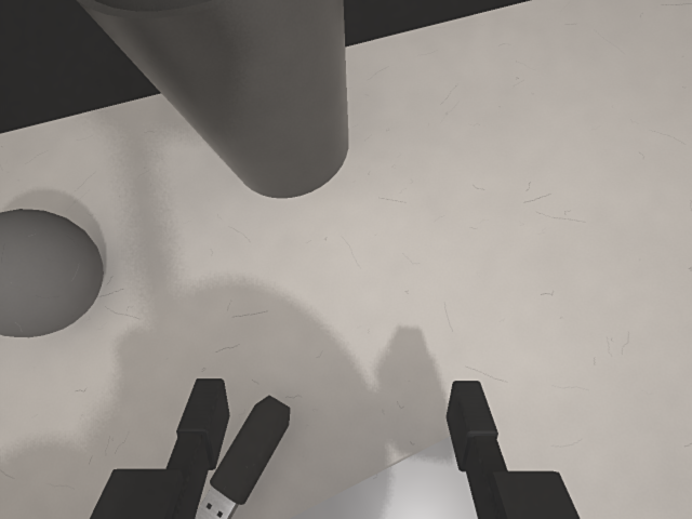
Find the distance between the surface at <369, 406> and the camera. Report lengths in cm.

18.1

What's the depth of the plug at <245, 460> in this frame? Report lengths in cm.

17.1

How far off is the surface at <690, 209> from whoever took this picture? Report lengths in cm.

19.5

Which one's nearer, the ball at <44, 273> or the cup at <247, 80>?

cup

the depth at the surface at <386, 288>? Report lengths in cm.

20.1

I'd like to know the distance between the cup at <247, 80> and the ball at <44, 273>. Report lengths in cm.

11.3

